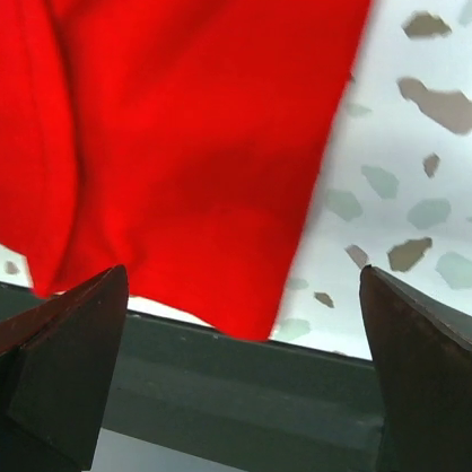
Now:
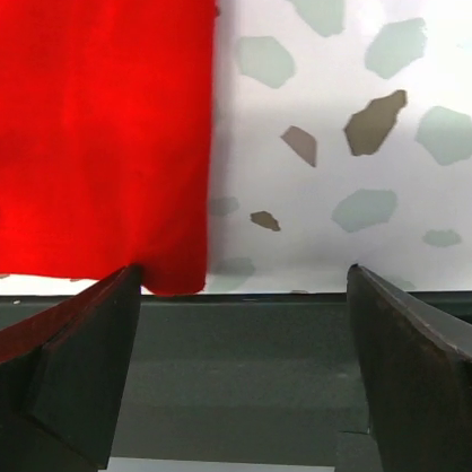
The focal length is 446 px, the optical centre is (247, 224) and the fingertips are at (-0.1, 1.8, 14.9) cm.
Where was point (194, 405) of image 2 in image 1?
[241, 421]
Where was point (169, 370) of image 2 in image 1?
[231, 389]
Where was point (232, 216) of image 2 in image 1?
[302, 291]
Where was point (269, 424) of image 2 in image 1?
[296, 448]
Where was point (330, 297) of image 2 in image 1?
[361, 361]
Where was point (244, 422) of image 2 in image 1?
[277, 443]
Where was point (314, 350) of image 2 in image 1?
[342, 398]
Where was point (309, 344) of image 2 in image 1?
[340, 392]
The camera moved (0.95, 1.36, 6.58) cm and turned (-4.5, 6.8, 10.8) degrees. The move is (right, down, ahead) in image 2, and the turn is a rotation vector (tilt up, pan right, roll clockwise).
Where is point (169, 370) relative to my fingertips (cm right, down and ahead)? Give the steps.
Match in image 1: (231, 389)
Lens distortion: small
Without the rotation = (231, 389) rotated by (4.5, -6.8, -10.8) degrees = (206, 356)
Disparity in x = 206 - 169 = 37 px
Pixels from centre = 206 - 247 = -41 px
Depth = (focal length * move right - pixels from centre * move ahead) / disparity = (446 * 0.95 - (-41) * 6.58) / 37 = (423.7 - (-269.78)) / 37 = 693.48 / 37 = 18.7 cm
Right of the camera = (x - centre x) * depth / focal length = (169 - 247) * 18.7 / 446 = -3.3 cm
Down from the camera = (y - centre y) * depth / focal length = (370 - 224) * 18.7 / 446 = 6.1 cm
From the fingertips = (right, down, depth) - fingertips = (-3.3, 6.1, 18.7) - (-0.1, 1.8, 14.9) = (-3.2, 4.3, 3.8) cm
If I closed now, would that point be between the fingertips? no
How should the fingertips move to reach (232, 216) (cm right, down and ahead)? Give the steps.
Match in image 1: (302, 291)
Lens distortion: small
Without the rotation = (302, 291) rotated by (4.5, -6.8, -10.8) degrees = (257, 249)
Disparity in y = 249 - 216 = 33 px
Pixels from centre = 249 - 224 = 25 px
Depth = (focal length * move down - pixels from centre * move ahead) / disparity = (446 * 1.36 - 25 * 6.58) / 33 = (606.56 - 164.5) / 33 = 442.06 / 33 = 13.4 cm
Right of the camera = (x - centre x) * depth / focal length = (232 - 247) * 13.4 / 446 = -0.5 cm
Down from the camera = (y - centre y) * depth / focal length = (216 - 224) * 13.4 / 446 = -0.2 cm
From the fingertips = (right, down, depth) - fingertips = (-0.5, -0.2, 13.4) - (-0.1, 1.8, 14.9) = (-0.4, -2.0, -1.5) cm
If I closed now, would that point be between the fingertips? no
